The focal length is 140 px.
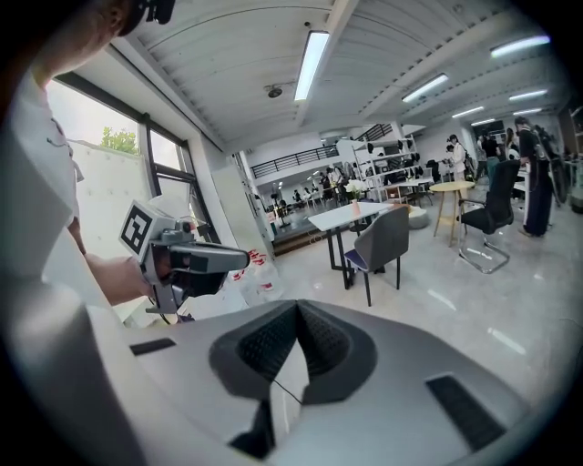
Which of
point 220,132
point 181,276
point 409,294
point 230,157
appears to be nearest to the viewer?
point 181,276

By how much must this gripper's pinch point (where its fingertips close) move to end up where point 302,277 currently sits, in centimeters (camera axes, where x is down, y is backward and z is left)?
(58.6, -174.2, -8.3)

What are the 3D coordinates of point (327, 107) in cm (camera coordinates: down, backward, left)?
(-291.6, -255.1, -70.8)

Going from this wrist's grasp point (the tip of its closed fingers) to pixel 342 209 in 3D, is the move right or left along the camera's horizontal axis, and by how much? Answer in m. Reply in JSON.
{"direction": "right", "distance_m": 0.535}

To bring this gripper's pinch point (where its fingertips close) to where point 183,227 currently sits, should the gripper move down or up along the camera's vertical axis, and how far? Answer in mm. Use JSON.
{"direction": "up", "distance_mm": 60}

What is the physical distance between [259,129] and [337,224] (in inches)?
125.65

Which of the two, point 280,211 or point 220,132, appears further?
point 280,211

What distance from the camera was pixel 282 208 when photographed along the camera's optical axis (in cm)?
429.2

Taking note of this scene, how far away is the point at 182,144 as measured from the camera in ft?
5.277

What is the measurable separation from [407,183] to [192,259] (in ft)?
13.601

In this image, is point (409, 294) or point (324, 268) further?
point (324, 268)

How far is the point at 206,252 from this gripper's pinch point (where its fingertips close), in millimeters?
125

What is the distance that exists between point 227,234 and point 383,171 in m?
4.048

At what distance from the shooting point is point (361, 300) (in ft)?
3.746

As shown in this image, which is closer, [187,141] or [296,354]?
[296,354]

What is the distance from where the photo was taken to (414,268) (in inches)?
47.26

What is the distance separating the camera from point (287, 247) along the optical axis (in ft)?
9.685

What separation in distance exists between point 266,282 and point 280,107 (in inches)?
123.58

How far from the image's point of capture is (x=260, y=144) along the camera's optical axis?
2.945 metres

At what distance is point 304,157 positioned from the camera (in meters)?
4.476

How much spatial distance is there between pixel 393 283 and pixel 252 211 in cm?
207.0

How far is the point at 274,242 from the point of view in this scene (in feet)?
10.645

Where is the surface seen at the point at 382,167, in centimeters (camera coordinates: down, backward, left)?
(-173.2, -315.5, -227.7)

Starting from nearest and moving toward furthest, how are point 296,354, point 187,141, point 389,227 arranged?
point 389,227 → point 296,354 → point 187,141

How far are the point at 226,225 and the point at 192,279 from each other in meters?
2.095

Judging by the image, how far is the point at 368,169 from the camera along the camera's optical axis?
3.188 metres

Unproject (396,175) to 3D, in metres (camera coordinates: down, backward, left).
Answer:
(-1.953, -3.969, -3.450)
